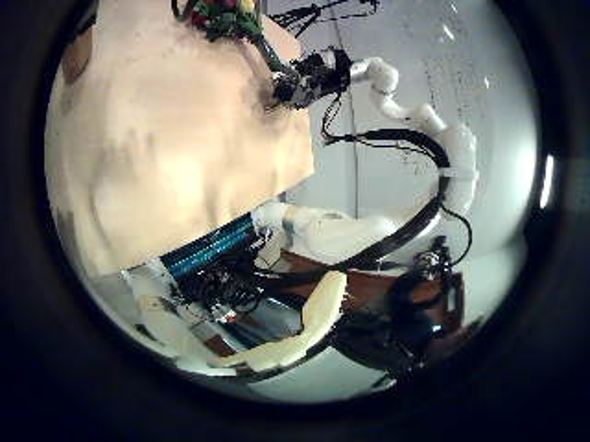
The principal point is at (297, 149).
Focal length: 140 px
please estimate depth for the surface at <401, 194>
(in meters) Reply in plain English.
Looking through the camera, the surface at <401, 194> is about 0.937 m away.

Which is nearer to the camera, would you say: the surface at <201, 54> or the surface at <286, 236>? Reply in plain English.
From the camera's viewpoint, the closer of the surface at <201, 54> and the surface at <286, 236> is the surface at <201, 54>.

From this vantage point, how far off is the surface at <353, 201>? (in meters) Reply in plain English.
The estimated depth of the surface at <353, 201> from the camera is 1.150 m.

Of the surface at <283, 179> and the surface at <246, 69>, which has the smaller depth? Reply in plain English.
Between the surface at <283, 179> and the surface at <246, 69>, the one that comes first in depth is the surface at <246, 69>.

